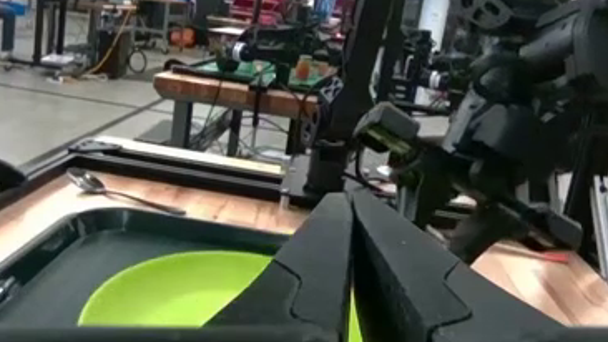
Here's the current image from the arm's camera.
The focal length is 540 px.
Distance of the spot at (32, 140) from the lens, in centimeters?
About 362.8 cm

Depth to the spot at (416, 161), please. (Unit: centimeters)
About 40.4 cm

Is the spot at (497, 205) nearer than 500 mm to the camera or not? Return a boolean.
True

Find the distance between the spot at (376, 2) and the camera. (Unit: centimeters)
About 65.9 cm

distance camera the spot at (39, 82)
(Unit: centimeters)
About 517.9 cm

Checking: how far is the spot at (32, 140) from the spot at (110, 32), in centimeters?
About 231.8 cm

